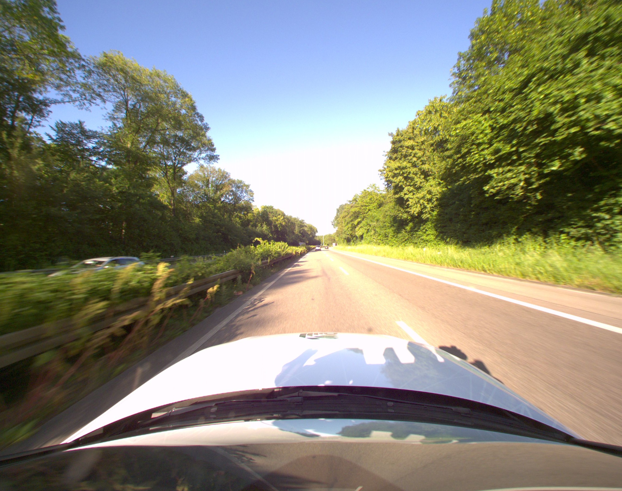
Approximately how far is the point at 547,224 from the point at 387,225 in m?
25.0

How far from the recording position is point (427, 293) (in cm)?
722

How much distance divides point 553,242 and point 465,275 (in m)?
5.38

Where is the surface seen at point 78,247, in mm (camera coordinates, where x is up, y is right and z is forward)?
(-281, -18870, 18521)

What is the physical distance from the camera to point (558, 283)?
318 inches

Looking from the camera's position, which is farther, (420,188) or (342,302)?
(420,188)

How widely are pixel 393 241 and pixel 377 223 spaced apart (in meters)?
9.93

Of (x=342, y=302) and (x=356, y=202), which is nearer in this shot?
(x=342, y=302)

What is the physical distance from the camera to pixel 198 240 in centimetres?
3948

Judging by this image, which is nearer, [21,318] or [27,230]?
[21,318]

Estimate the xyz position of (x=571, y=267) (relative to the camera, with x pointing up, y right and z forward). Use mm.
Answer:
(-823, 8963, 8130)

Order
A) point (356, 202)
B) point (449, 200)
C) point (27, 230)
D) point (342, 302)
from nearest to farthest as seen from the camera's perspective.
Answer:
point (342, 302) < point (27, 230) < point (449, 200) < point (356, 202)

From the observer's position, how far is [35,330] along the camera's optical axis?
95.7 inches

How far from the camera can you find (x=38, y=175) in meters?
14.6

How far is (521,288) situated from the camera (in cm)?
764

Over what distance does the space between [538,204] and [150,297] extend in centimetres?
1814

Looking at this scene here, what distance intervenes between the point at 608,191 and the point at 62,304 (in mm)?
16864

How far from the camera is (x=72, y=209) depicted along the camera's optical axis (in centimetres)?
1851

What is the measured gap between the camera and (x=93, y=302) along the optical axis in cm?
283

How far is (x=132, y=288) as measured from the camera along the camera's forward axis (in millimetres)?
3588

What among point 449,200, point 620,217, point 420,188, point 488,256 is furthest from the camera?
point 420,188

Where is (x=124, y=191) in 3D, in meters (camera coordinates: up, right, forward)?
(4.76, -17.38, 21.19)

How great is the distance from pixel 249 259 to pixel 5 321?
25.5 ft
